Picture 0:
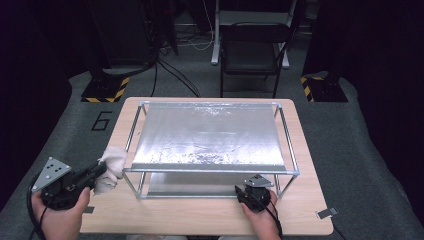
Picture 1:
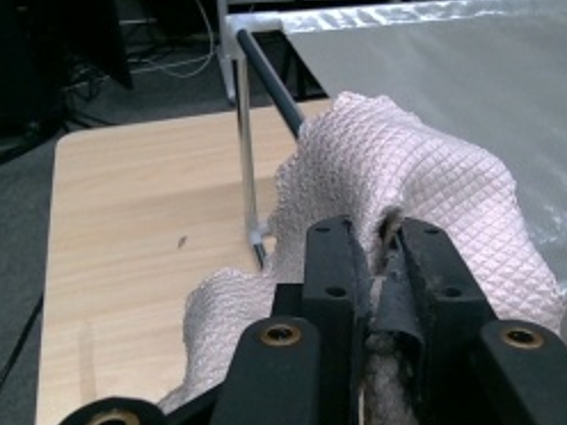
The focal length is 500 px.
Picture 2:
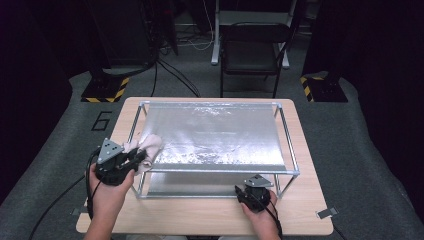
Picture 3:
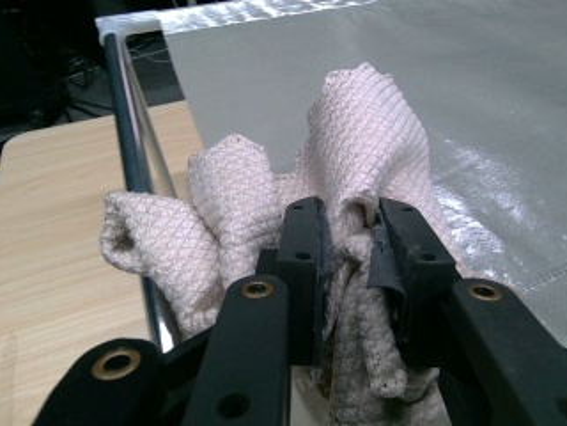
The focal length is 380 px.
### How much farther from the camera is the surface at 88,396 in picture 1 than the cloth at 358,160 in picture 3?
0.8 ft

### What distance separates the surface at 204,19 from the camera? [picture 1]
7.0 ft

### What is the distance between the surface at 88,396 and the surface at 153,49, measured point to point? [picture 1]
7.2 ft

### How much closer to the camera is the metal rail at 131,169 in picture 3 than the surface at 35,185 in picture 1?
4.5 ft

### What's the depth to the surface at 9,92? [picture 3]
4.7 ft

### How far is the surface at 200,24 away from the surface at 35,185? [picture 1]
3.5 ft

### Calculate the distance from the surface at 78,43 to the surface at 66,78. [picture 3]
0.7 ft

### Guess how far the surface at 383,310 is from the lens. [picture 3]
0.3 ft

